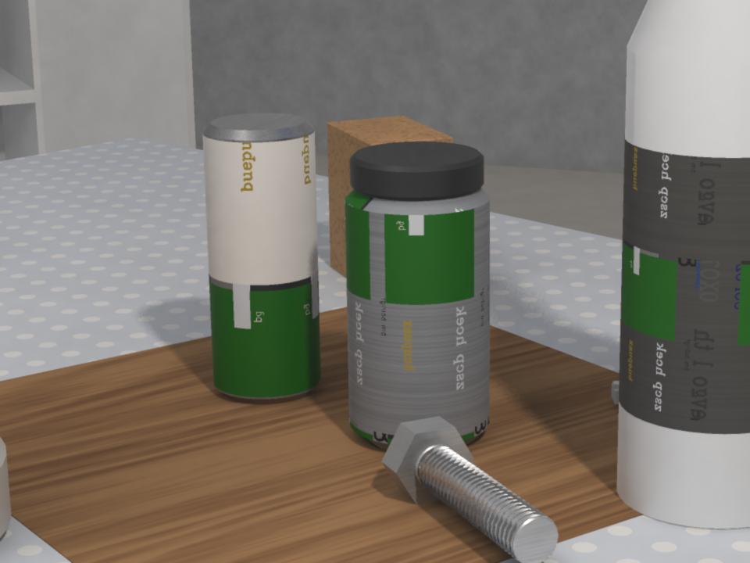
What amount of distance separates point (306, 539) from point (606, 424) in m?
0.182

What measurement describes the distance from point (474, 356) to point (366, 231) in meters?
0.075

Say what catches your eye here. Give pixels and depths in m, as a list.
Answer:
- bolt [454,480]: 0.691 m

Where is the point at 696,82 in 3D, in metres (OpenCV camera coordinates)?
(0.120, -0.074, 0.649)

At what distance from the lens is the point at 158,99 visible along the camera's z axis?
2237 millimetres

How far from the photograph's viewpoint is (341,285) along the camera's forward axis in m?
1.045

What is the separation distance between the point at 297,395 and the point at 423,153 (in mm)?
148

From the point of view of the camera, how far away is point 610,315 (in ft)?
3.203

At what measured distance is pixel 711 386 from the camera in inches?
26.71

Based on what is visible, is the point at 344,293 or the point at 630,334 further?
the point at 344,293

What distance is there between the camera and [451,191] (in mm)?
744

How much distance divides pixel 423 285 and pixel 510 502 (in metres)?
0.125

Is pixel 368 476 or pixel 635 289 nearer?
pixel 635 289

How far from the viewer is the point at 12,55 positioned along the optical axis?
2.457 meters

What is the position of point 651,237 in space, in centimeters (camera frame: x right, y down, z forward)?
(10.7, -1.7, 67.7)

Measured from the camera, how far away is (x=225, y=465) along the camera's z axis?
76.7 cm

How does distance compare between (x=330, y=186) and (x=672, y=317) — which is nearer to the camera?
(x=672, y=317)

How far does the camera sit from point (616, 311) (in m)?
0.983
